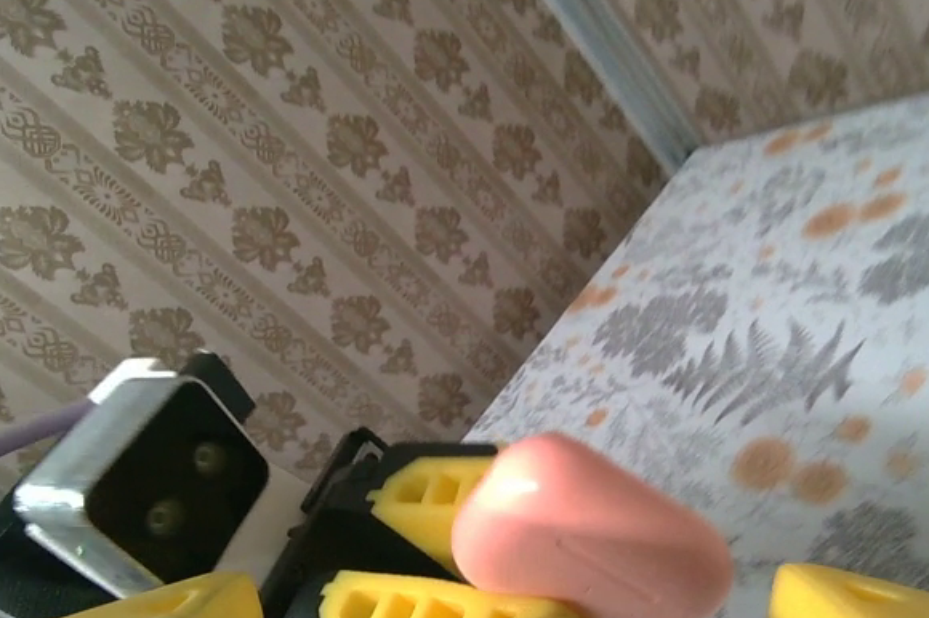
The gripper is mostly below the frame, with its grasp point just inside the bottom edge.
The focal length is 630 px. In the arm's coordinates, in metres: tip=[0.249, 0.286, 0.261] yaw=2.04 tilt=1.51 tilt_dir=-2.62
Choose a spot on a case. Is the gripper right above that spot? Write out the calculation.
Case: at (593, 537)
Where the gripper would land: below the image
Offset right in the image ≈ 0.002 m
Offset up in the image ≈ 0.027 m
Image right, in the arm's axes = (cos(yaw), sin(yaw)) = (cos(2.04), sin(2.04)) = (-0.452, 0.892)
Image up, in the arm's axes = (-sin(yaw), cos(yaw)) = (-0.892, -0.452)
Move = offset right · image right + offset up · image up = 0.002 · (-0.452, 0.892) + 0.027 · (-0.892, -0.452) = (-0.025, -0.010) m
Target = tip + move = (0.249, 0.286) + (-0.025, -0.010) = (0.224, 0.276) m
Distance to move = √((-0.025)² + (-0.010)²) = 0.027 m
Lined up (within 0.02 m)? 0.027 ≥ 0.02, so no
